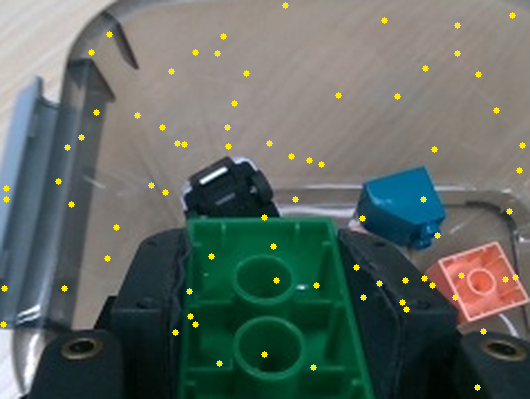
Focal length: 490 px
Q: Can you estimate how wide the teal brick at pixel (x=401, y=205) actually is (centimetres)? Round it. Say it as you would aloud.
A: Four centimetres
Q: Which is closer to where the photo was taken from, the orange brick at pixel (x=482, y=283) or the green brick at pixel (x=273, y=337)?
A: The green brick
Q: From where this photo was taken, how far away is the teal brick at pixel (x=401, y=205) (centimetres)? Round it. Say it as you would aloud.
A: Twenty-four centimetres
